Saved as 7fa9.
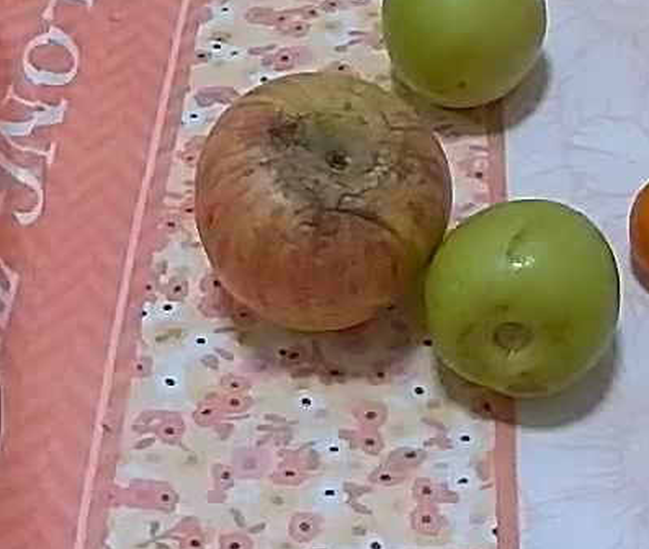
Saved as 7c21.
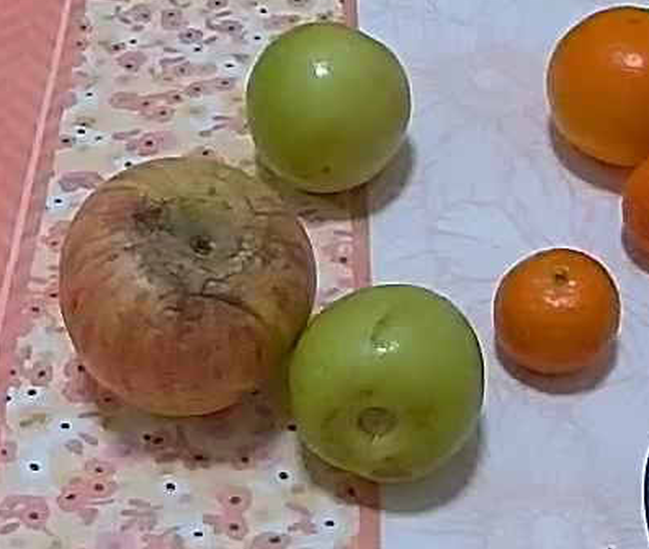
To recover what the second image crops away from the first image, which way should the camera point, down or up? down
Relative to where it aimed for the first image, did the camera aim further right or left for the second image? right
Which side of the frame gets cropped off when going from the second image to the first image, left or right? right
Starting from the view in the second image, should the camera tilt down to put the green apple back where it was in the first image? yes
